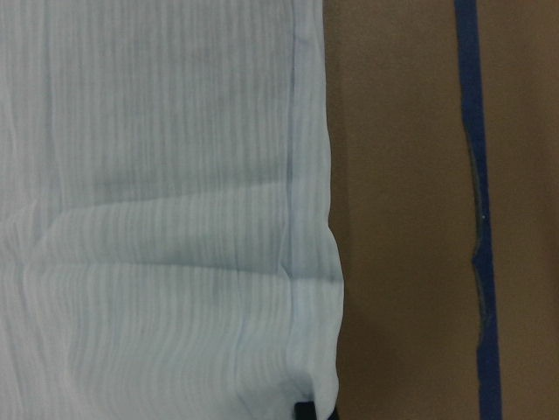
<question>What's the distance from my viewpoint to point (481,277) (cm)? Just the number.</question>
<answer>18.1</answer>
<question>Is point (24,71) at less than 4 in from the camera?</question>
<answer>nope</answer>
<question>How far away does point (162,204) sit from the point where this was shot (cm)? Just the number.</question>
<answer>18.9</answer>
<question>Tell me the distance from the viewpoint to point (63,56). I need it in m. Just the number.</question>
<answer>0.191</answer>
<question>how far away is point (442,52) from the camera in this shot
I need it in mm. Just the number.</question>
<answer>184</answer>
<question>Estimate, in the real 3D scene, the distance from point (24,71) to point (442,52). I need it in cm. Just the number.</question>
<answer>19.7</answer>
